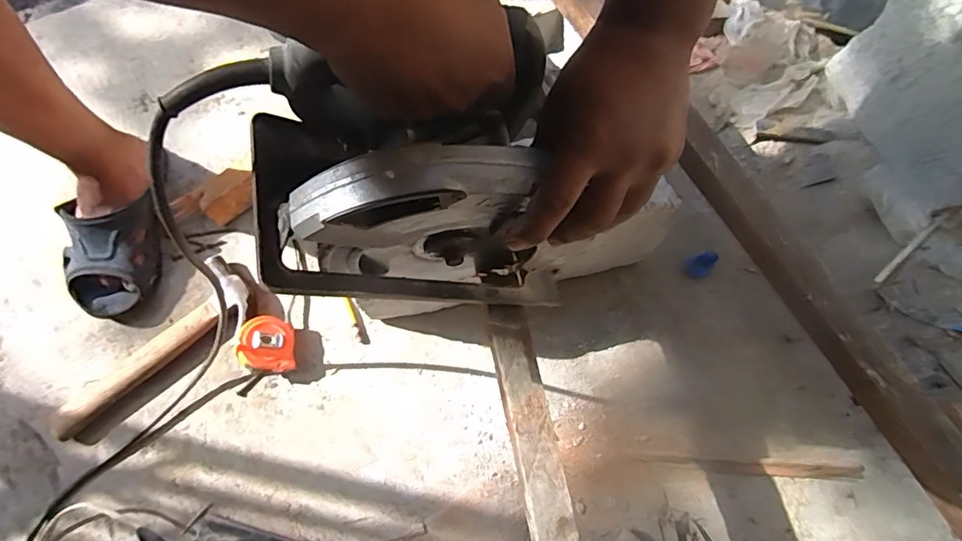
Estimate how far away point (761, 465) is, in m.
0.643
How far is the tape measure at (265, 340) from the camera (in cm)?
66.1
